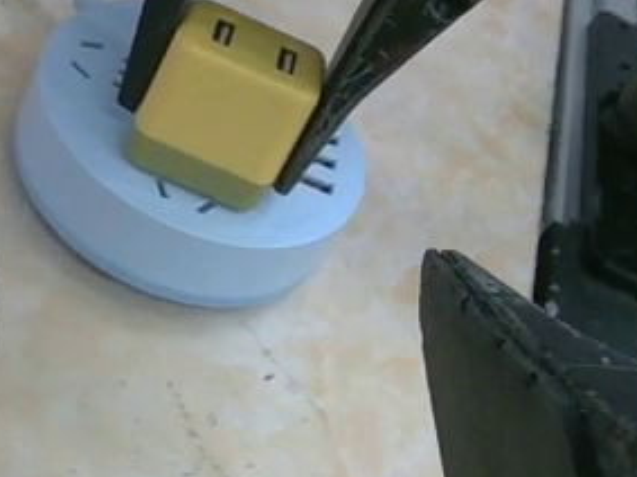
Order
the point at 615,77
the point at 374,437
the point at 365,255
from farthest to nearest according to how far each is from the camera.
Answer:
the point at 615,77, the point at 365,255, the point at 374,437

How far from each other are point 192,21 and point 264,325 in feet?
0.342

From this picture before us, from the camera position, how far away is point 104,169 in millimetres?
268

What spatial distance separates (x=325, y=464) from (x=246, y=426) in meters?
0.025

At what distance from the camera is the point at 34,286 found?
0.274 meters

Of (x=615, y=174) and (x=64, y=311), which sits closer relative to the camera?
(x=64, y=311)

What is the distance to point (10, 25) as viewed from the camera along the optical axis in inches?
13.07

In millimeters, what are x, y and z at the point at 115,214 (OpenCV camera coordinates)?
(-57, -7, 269)

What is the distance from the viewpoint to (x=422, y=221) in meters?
0.372

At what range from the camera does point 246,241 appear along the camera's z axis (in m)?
0.277

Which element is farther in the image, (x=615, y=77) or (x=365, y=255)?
(x=615, y=77)

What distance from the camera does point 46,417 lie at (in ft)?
0.830

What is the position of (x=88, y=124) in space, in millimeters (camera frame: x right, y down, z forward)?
(-67, -33, 276)

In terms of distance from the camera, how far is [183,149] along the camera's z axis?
0.846 ft

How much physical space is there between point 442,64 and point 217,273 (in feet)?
0.676

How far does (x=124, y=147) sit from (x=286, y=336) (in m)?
0.079

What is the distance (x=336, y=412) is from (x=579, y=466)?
0.695ft

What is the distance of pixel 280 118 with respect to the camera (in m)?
0.249

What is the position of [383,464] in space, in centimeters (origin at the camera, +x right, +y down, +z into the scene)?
(1.8, 6.5, 29.7)

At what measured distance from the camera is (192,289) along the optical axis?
0.285 metres

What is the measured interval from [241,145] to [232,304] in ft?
0.200

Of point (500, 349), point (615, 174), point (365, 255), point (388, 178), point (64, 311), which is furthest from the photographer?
point (615, 174)

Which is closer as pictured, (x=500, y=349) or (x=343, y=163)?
(x=500, y=349)
